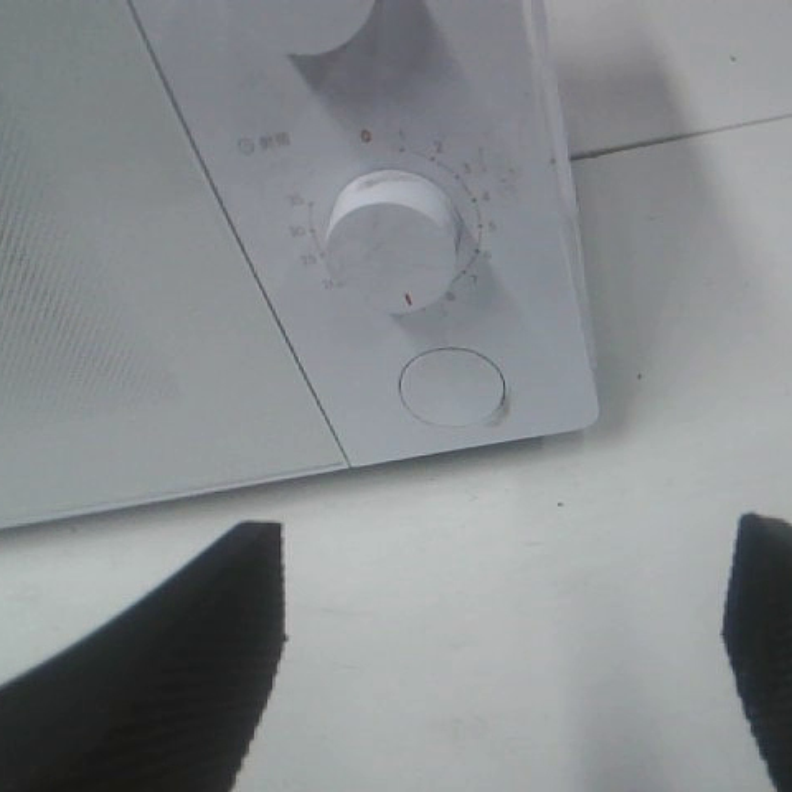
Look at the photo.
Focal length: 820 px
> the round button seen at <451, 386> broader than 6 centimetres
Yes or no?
No.
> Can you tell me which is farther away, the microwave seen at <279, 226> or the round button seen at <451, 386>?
My answer is the round button.
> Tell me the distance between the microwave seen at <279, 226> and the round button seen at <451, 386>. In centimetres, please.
Around 7.7 centimetres.
